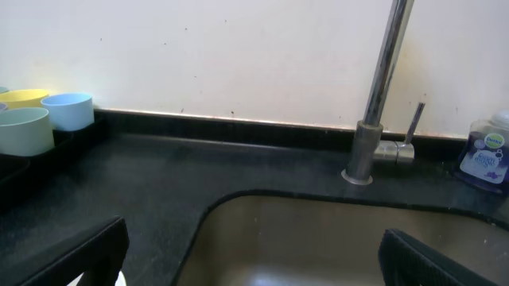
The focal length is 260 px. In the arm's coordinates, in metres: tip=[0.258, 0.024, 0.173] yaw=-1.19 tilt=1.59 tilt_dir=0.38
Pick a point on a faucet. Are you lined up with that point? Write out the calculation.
Faucet: pixel (371, 149)
Where the gripper would land if lowered vertically: below the picture
Error right in the picture ≈ 0.171 m
Error up in the picture ≈ 0.270 m
Picture right, in the arm's axes = (cos(yaw), sin(yaw)) = (cos(-1.19), sin(-1.19)) = (0.372, -0.928)
Picture up, in the arm's axes = (-sin(yaw), cos(yaw)) = (0.928, 0.372)
Move = error right · picture right + error up · picture up = 0.171 · (0.372, -0.928) + 0.270 · (0.928, 0.372) = (0.314, -0.058) m
Goal = tip + move = (0.258, 0.024) + (0.314, -0.058) = (0.572, -0.034) m
Length of the move = √(0.314² + (-0.058)²) = 0.319 m
Lined up (within 0.02 m)? 0.319 ≥ 0.02, so no
